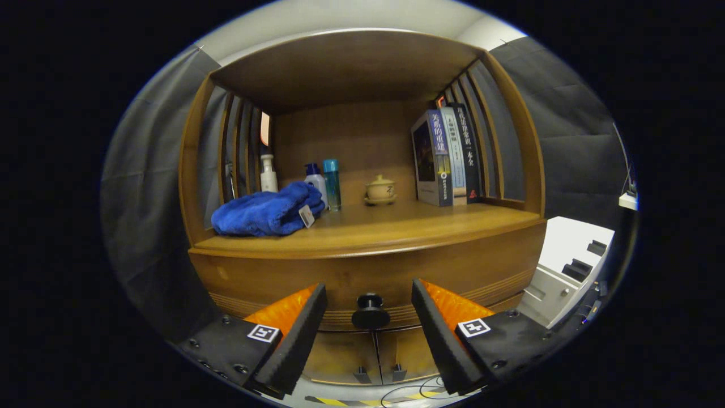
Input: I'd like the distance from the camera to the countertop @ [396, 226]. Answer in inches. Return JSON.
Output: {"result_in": 10.0}
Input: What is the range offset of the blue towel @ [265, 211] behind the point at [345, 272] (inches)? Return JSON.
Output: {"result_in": 1.4}
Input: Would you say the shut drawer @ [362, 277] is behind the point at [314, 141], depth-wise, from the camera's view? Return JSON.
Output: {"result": false}
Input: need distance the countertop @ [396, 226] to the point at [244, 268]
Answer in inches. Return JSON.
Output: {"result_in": 8.7}
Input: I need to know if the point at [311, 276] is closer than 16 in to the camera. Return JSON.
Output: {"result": true}
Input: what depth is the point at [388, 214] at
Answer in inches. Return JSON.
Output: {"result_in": 13.8}
